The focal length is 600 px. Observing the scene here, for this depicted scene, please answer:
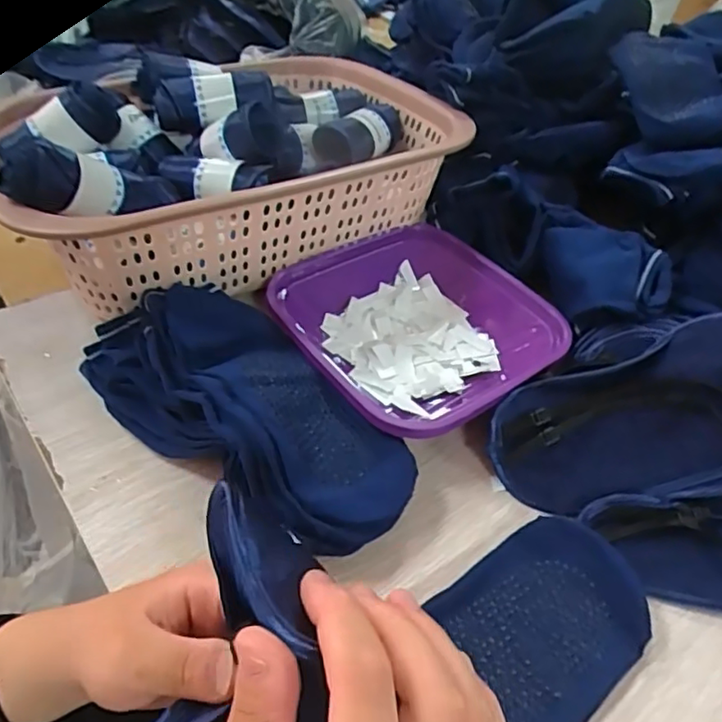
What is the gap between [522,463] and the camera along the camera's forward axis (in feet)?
1.268

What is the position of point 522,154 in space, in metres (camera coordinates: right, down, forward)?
(0.146, -0.188, 0.541)

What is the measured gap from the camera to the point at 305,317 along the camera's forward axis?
0.482 metres

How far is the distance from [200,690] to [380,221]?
0.387 metres

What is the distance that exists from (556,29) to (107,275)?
465 millimetres

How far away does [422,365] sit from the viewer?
0.456 meters

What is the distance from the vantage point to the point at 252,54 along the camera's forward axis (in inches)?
30.03

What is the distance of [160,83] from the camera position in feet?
1.819

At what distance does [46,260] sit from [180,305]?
9.01 inches

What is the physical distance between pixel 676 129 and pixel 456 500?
0.383 meters

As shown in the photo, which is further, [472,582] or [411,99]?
[411,99]

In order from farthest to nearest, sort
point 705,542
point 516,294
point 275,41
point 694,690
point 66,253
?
point 275,41 → point 516,294 → point 66,253 → point 705,542 → point 694,690

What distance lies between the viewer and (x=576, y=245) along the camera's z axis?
0.465 meters

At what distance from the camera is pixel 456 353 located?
47.0 centimetres

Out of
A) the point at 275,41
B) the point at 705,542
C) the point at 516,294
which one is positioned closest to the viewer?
the point at 705,542

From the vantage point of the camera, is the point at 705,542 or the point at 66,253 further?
the point at 66,253

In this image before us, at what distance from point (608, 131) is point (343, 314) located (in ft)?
0.963

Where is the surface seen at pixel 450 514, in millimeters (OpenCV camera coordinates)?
(56, 95, 374)

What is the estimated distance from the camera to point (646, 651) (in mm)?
325

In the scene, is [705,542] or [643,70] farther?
[643,70]

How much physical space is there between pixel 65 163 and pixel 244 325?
0.514 feet

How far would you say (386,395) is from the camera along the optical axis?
434 millimetres

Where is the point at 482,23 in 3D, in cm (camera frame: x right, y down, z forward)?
(14.4, -39.9, 69.8)
